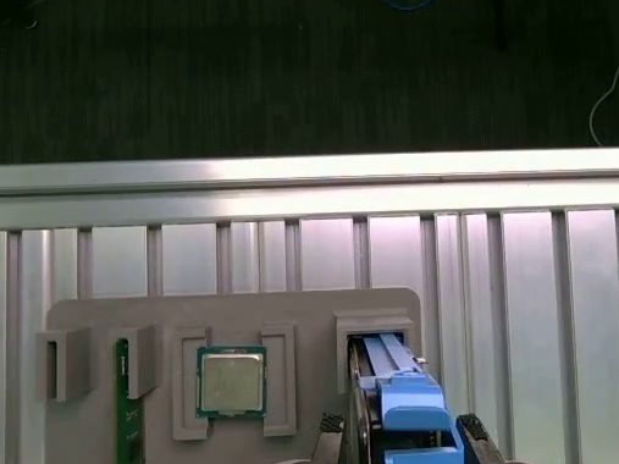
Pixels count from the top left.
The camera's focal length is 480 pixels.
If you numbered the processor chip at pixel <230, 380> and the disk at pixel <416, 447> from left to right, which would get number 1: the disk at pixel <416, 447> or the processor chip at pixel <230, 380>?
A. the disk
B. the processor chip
B
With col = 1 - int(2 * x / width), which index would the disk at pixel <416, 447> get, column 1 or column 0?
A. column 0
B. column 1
A
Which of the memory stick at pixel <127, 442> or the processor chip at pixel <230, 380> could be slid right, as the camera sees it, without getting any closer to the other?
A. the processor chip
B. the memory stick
A
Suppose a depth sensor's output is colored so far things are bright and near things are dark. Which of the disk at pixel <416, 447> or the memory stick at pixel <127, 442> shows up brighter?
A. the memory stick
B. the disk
A
